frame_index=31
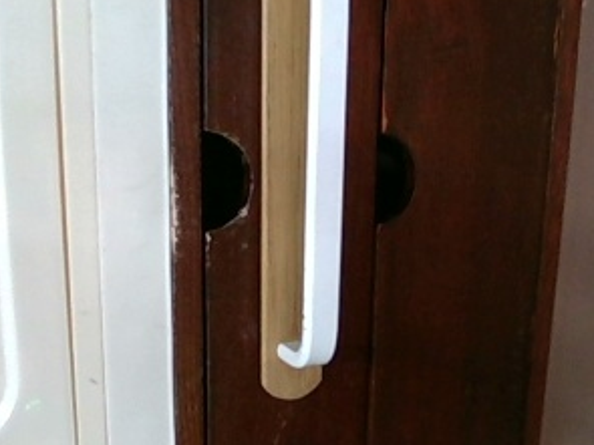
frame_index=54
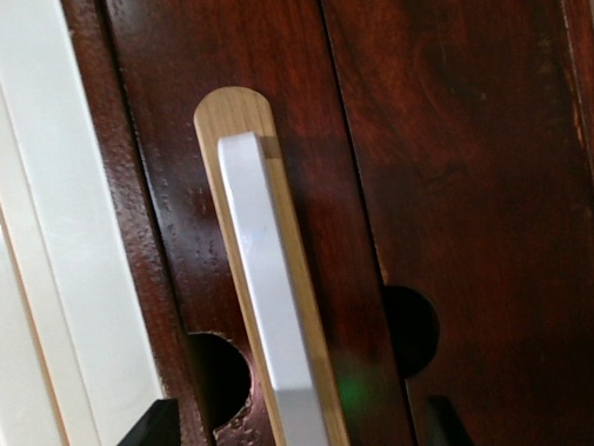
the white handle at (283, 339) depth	153 millimeters.
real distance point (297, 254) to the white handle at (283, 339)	34 millimeters.
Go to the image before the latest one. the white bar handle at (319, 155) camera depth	303 millimeters.
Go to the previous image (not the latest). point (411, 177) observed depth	361 millimeters.
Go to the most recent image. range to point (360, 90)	181 millimeters.
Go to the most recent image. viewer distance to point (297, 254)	172 millimeters.
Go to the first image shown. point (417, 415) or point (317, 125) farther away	Point (417, 415).
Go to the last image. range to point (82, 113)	179 millimeters.
